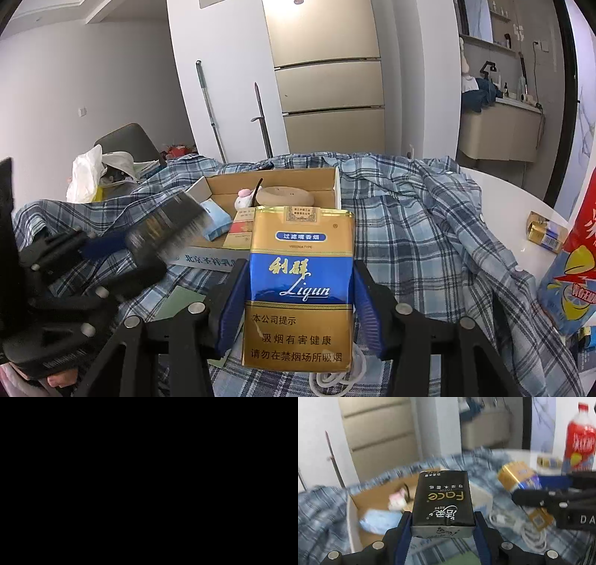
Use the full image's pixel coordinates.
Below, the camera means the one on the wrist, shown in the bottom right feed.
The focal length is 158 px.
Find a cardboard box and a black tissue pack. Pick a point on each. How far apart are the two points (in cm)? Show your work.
Cardboard box: pixel (371, 499), depth: about 33.0 cm
Black tissue pack: pixel (442, 503), depth: about 11.9 cm
Difference in the image plane: about 16.6 cm
Depth difference = 33.0 - 11.9 = 21.1 cm
Distance = sqrt(difference in the image plane^2 + depth difference^2) = sqrt(16.6^2 + 21.1^2) = 26.8 cm
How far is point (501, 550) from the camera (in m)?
0.07
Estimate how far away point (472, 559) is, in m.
0.20
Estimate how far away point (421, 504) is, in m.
0.12
